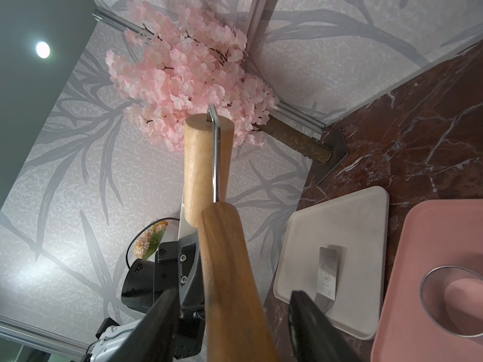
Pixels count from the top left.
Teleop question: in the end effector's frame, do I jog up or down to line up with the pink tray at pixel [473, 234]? down
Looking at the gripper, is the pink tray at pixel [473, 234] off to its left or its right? right
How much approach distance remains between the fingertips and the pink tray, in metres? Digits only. 0.146
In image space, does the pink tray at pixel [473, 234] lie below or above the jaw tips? above
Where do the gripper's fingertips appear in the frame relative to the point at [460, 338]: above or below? above
